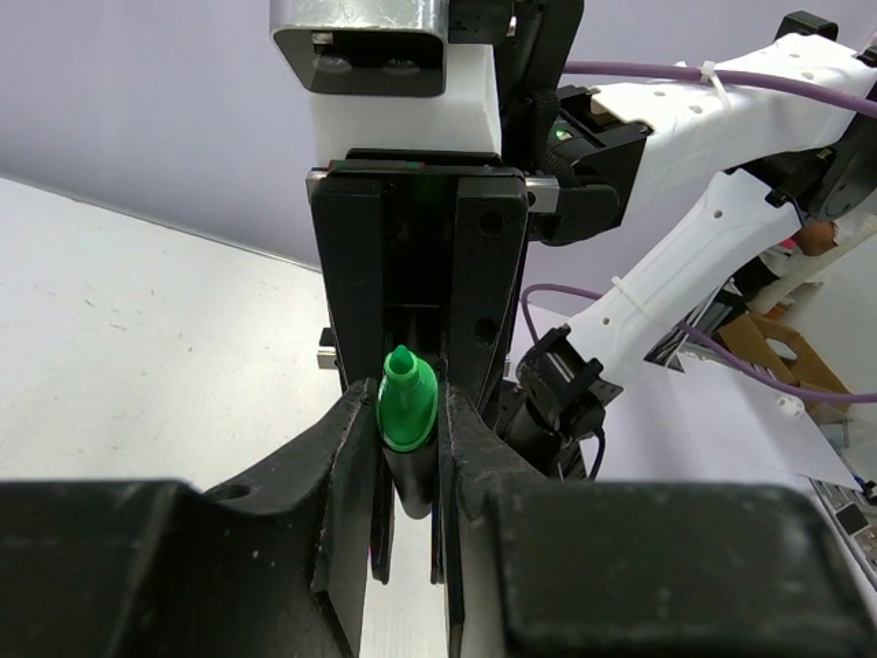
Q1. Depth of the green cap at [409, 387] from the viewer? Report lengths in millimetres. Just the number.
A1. 127

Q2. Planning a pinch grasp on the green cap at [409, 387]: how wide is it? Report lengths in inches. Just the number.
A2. 0.6

